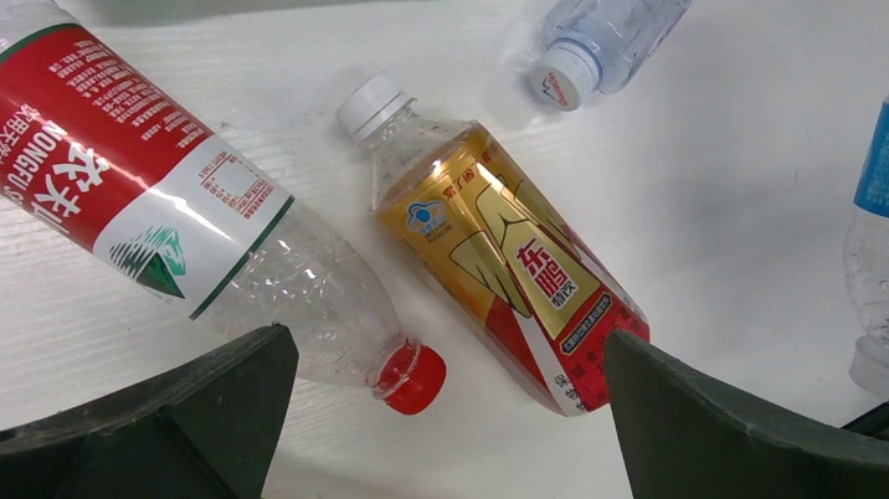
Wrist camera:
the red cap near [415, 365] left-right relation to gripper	left
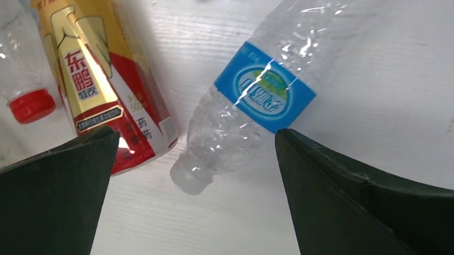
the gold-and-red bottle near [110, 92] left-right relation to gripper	left
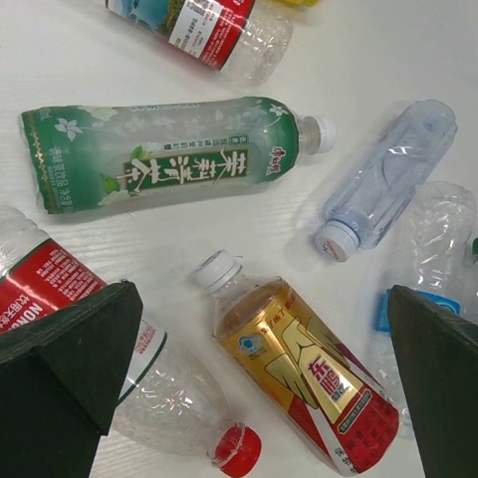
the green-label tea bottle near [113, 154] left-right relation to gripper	left
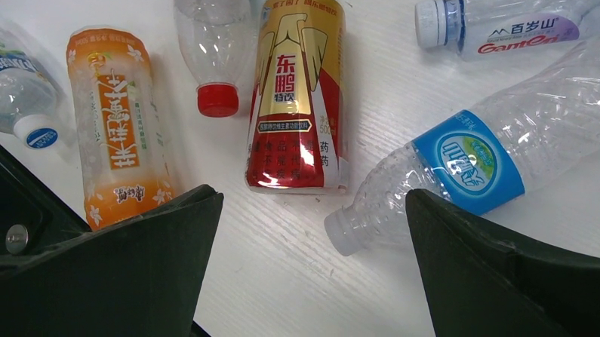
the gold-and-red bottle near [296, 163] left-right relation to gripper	left
